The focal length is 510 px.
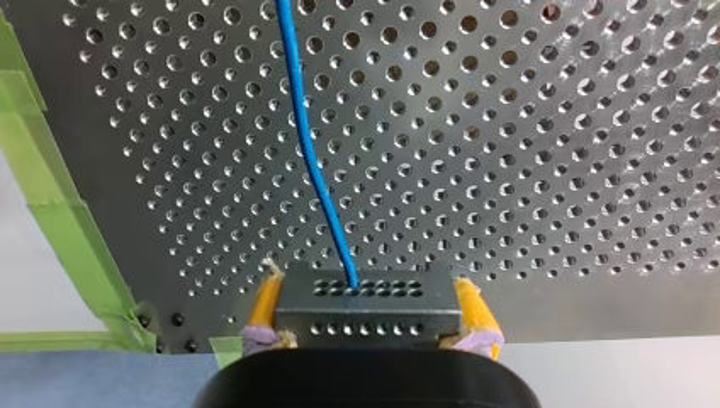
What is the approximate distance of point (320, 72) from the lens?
281 millimetres

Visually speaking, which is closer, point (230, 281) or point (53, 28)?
point (53, 28)

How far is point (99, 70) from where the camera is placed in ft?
0.96

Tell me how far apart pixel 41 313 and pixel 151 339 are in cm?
9.6

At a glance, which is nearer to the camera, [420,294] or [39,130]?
[420,294]

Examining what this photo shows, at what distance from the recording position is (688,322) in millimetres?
359

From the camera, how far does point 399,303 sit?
119 millimetres

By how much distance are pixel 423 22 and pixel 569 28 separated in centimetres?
7.3

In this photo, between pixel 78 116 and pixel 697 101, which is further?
pixel 78 116

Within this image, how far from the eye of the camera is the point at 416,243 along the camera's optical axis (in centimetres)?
34.5

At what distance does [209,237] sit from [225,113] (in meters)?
0.10

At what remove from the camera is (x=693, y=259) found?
329 millimetres

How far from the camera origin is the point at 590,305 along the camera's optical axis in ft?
1.18

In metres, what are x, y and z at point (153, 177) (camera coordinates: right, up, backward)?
(-0.134, 0.026, -0.331)

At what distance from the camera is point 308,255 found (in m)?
0.36

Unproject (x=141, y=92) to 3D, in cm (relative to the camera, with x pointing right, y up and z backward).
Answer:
(-12.8, 7.3, -29.7)

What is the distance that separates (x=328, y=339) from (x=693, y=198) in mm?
278

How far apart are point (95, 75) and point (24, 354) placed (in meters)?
0.40

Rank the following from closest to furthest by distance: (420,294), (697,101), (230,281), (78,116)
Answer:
(420,294)
(697,101)
(78,116)
(230,281)

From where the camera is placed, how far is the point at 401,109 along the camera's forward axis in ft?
0.96

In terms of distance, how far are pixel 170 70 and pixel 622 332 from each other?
0.35m

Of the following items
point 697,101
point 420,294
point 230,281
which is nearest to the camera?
point 420,294

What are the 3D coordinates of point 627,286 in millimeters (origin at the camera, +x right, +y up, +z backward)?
(179, -46, -346)
